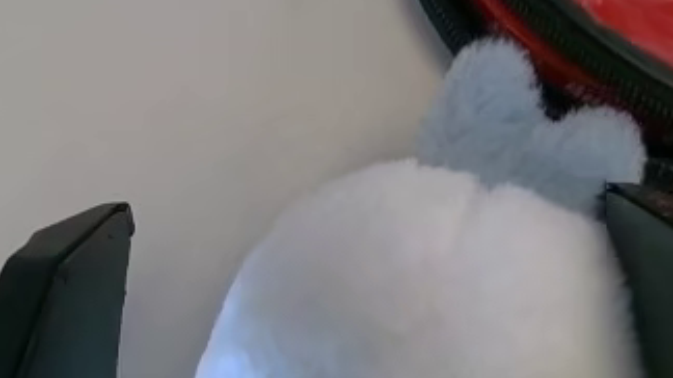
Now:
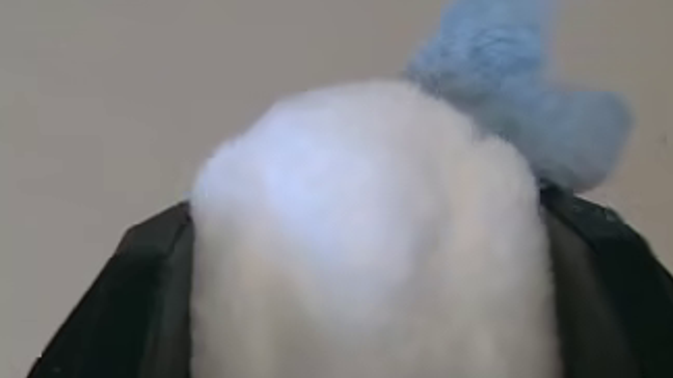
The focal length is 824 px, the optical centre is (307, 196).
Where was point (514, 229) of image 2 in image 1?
moved
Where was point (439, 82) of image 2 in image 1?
moved
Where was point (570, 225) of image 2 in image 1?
on the gripper
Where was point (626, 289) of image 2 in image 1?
on the gripper
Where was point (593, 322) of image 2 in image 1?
on the gripper
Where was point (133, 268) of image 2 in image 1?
on the gripper
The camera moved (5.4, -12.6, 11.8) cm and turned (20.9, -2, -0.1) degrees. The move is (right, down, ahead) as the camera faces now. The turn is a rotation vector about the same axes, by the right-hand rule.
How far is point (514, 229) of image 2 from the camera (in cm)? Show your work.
Match in image 1: it moved, so can't triangulate
Estimated depth ≈ 11.5 cm
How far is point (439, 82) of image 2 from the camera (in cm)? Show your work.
Match in image 1: it moved, so can't triangulate
Estimated depth ≈ 13.3 cm
